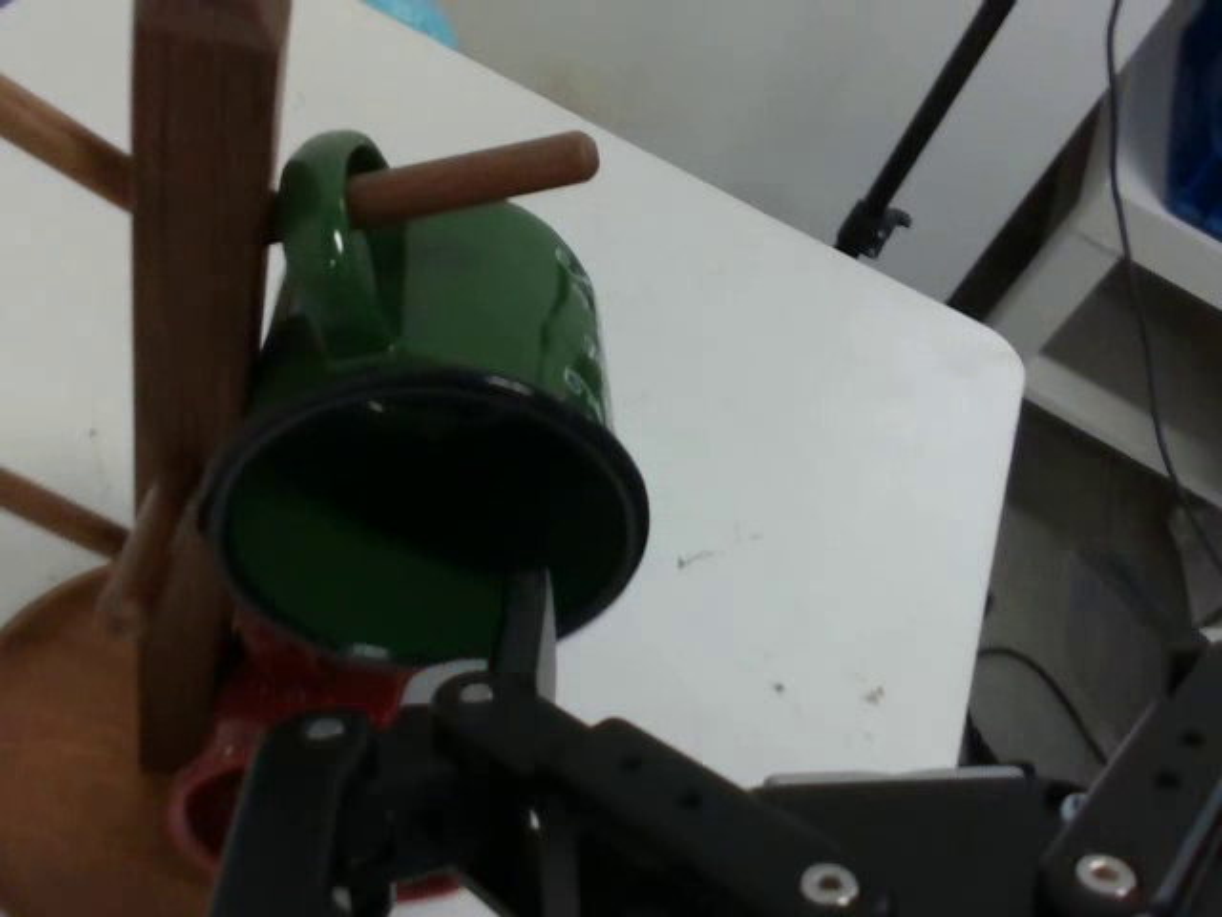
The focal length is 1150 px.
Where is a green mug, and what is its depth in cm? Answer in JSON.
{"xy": [426, 449], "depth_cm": 28.0}
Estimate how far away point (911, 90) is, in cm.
108.2
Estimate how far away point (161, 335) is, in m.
0.228
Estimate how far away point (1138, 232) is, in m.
1.108
